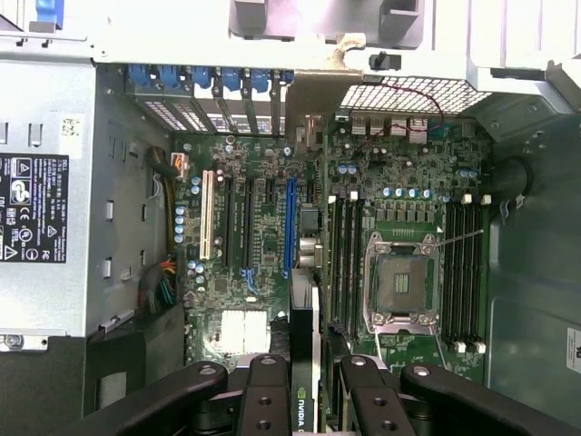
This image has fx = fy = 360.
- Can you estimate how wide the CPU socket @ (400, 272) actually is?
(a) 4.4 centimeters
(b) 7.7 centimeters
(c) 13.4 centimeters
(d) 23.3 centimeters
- b
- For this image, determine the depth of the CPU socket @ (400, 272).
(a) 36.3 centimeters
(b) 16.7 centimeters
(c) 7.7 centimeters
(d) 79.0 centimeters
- a
